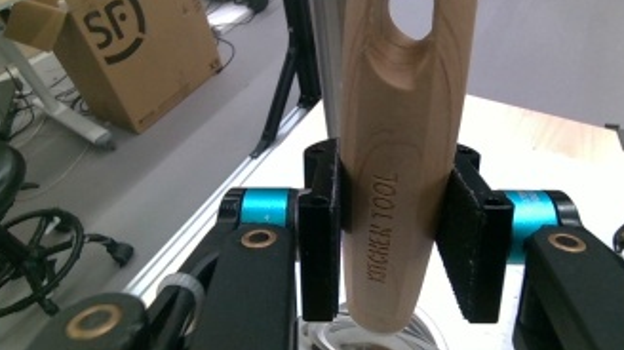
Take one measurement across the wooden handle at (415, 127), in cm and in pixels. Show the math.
True span ≈ 2.5 cm
Edges: (340, 121), (458, 131)
Span in pixels = √((458 - 340)² + (131 - 121)²) = 118 px
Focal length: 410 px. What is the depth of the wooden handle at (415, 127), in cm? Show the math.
Distance from the camera = focal length · true span / span in pixels = 410 · 2.5 / 118 = 8.7 cm
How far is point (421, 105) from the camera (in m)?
0.081
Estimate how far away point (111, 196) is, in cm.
139.6
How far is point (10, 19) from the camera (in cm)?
134.5
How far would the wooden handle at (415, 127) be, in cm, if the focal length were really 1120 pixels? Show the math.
Distance from the camera = focal length · true span / span in pixels = 1120 · 2.5 / 118 = 23.7 cm
